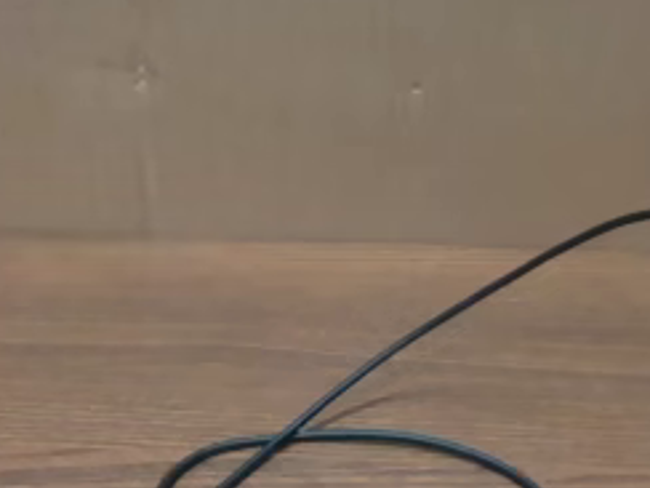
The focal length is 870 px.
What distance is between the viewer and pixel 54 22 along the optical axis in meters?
0.598

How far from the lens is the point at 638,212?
0.608m

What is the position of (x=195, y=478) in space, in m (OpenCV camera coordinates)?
(-0.059, 0.107, 0.393)

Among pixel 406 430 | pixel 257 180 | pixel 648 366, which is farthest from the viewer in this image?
pixel 257 180

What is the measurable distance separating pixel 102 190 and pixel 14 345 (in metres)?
0.168

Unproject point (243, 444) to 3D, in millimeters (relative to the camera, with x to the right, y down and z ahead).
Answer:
(-39, 96, 414)

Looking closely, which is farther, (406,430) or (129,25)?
(129,25)

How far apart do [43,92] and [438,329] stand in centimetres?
32.5

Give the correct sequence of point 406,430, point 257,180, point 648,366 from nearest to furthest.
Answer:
1. point 406,430
2. point 648,366
3. point 257,180

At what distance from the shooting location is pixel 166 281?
0.578 metres

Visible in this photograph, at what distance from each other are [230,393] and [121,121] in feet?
0.825

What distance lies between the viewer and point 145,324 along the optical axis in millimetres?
528

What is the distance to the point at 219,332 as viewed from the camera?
517mm

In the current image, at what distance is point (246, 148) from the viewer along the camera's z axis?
0.620m

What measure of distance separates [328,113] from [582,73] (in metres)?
0.172

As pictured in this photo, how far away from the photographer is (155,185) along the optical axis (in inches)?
25.06

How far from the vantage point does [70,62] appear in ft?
1.992

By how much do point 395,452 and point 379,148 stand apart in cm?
26.1

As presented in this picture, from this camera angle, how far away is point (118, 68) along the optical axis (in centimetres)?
60.6

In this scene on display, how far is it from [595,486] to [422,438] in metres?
0.083

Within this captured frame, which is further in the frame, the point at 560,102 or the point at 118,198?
the point at 118,198

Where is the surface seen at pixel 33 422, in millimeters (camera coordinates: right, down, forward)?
(-147, 90, 435)

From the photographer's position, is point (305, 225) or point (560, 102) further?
point (305, 225)
